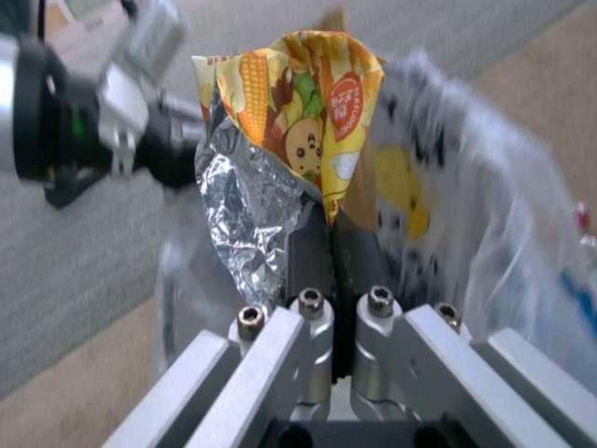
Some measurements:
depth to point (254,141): 151 mm
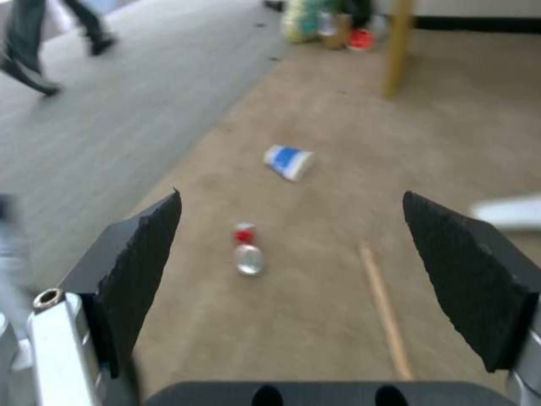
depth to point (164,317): 591 mm
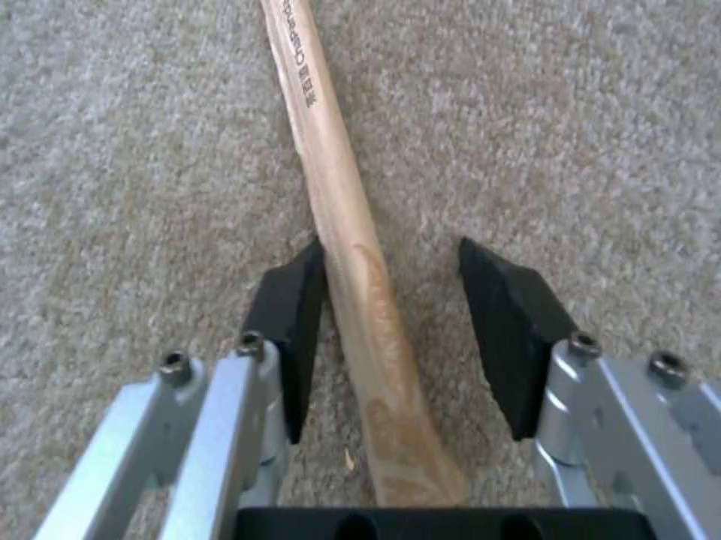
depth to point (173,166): 124 mm
